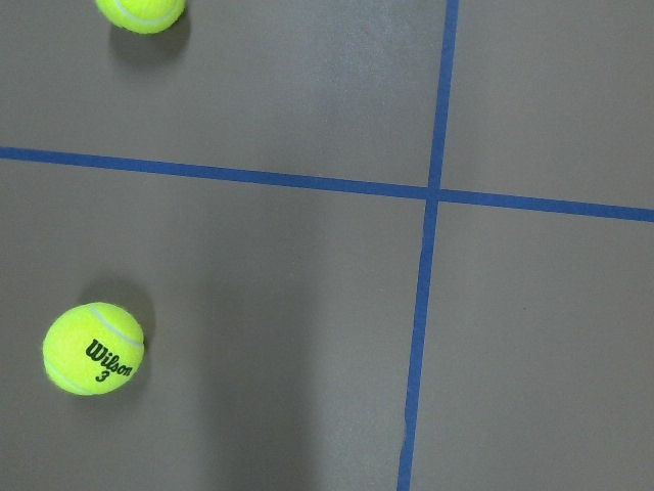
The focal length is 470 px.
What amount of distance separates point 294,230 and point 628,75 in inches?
11.86

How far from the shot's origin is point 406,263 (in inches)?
15.15

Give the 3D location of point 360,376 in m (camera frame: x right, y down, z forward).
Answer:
(0.027, 0.108, 0.383)

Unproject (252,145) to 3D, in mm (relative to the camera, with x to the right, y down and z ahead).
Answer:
(-62, -82, 393)

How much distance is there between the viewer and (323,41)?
395 millimetres

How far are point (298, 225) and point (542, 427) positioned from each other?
254mm

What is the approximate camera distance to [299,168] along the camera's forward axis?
39.1 centimetres

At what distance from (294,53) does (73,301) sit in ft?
0.914

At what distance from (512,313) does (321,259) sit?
0.526 feet

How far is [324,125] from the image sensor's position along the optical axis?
1.285 feet

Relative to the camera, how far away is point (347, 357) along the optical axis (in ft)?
1.260

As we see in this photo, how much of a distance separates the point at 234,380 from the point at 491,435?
212 millimetres

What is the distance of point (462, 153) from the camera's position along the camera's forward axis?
386 mm

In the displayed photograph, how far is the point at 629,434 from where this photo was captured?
1.224 ft

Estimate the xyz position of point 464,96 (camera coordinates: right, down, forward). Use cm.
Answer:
(11.3, -12.1, 38.8)

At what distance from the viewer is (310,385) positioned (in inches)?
15.13

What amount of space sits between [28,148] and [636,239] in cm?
51.1

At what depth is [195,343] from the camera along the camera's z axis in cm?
38.9
